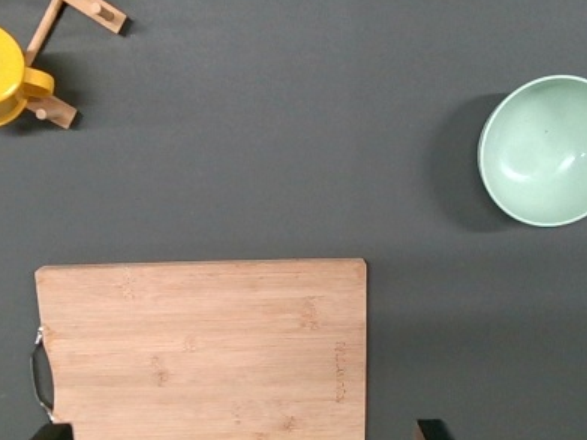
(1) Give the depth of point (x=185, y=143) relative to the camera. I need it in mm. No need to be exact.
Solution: 570
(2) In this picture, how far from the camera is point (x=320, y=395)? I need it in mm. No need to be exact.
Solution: 607
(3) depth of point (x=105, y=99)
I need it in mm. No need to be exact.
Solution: 561
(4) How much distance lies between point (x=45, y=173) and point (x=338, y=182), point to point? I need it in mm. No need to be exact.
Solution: 290
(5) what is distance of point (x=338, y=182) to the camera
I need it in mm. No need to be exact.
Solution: 581
